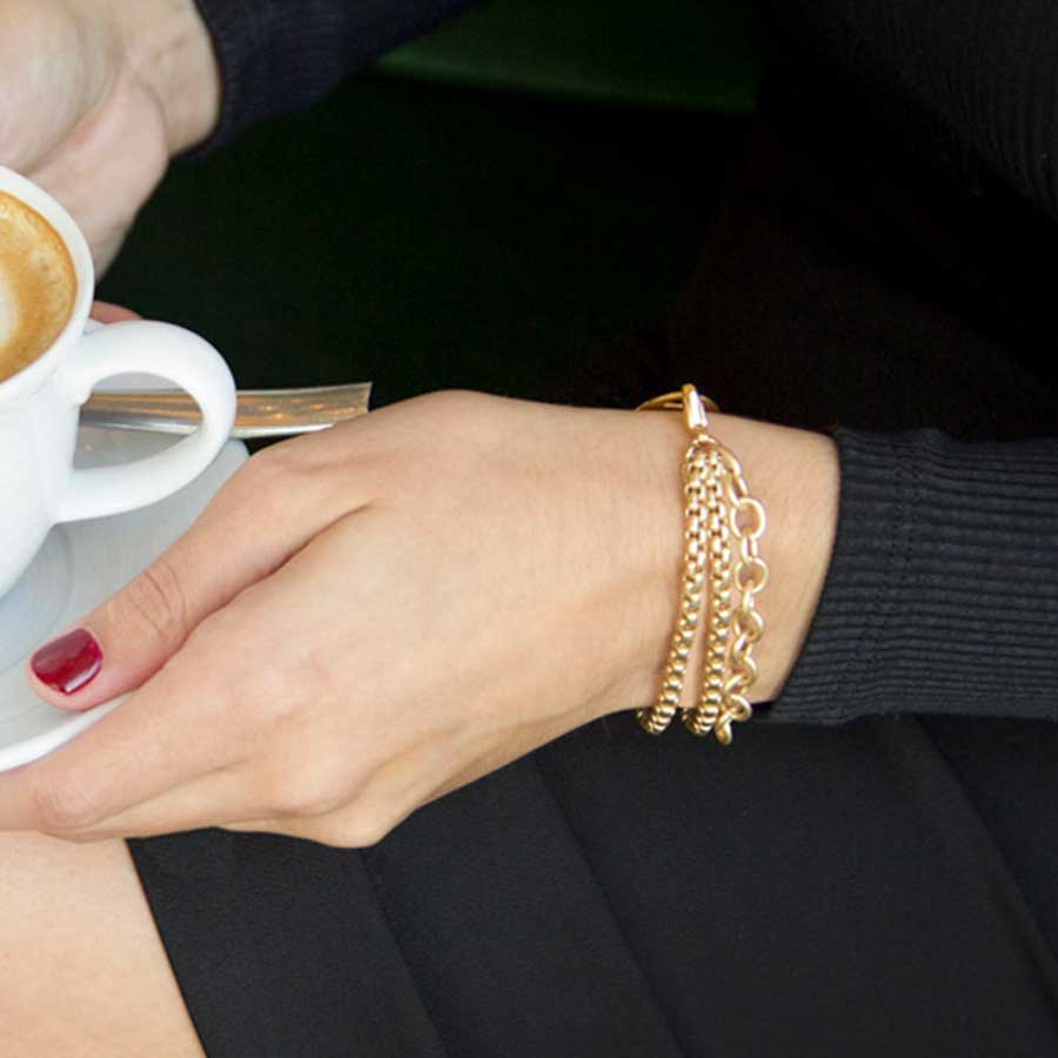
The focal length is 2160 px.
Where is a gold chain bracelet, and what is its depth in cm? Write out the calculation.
Location: (714, 578)
Endpoints: (714, 402), (714, 734)
Size in pixels = 734 - 402 = 332 px
Real size ≈ 6.7 cm
Depth = focal length × real size / size in pixels = 2160 × 6.7 / 332 = 43.6 cm
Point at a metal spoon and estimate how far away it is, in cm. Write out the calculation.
Location: (248, 410)
Endpoints: (81, 413), (368, 406)
Size in pixels = √((368 - 81)² + (413 - 406)²) = 287 px
Real size ≈ 6.5 cm
Depth = focal length × real size / size in pixels = 2160 × 6.5 / 287 = 48.9 cm
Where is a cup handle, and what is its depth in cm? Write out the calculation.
Location: (163, 363)
Endpoints: (114, 514), (175, 328)
Size in pixels = √((175 - 114)² + (514 - 328)²) = 196 px
Real size ≈ 3.8 cm
Depth = focal length × real size / size in pixels = 2160 × 3.8 / 196 = 41.9 cm
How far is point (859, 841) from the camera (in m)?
0.460
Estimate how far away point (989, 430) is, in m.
0.521
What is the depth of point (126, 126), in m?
0.546
